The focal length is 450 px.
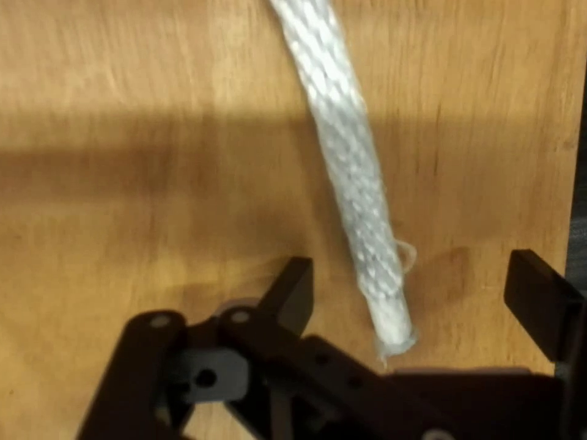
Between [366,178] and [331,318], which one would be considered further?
[331,318]

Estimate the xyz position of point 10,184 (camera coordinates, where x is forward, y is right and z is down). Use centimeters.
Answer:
(13.2, -7.9, -1.0)

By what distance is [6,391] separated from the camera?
0.14 m

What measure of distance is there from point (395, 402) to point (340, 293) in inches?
3.55

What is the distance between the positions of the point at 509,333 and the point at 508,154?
7.7cm

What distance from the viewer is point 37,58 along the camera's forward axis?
0.13 metres

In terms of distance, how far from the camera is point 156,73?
13.5cm

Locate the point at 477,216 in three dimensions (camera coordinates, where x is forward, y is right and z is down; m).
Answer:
(0.171, 0.072, -0.002)

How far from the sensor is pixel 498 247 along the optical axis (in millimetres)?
176

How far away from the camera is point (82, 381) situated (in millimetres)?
148

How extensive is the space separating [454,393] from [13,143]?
129mm

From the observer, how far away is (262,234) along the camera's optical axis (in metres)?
0.15

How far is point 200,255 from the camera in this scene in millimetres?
149

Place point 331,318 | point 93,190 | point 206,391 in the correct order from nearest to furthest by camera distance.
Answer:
point 206,391 < point 93,190 < point 331,318

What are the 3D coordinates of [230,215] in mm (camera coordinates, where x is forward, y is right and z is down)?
(149, -20, -1)

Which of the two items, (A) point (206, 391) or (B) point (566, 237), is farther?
(B) point (566, 237)

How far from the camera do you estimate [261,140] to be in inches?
5.75

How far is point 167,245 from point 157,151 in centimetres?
3.0

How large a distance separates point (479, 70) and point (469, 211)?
0.05m

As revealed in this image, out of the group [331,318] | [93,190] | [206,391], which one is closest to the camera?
[206,391]

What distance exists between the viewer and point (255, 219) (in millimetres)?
151

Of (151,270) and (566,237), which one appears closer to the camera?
(151,270)

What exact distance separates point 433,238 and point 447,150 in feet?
0.11
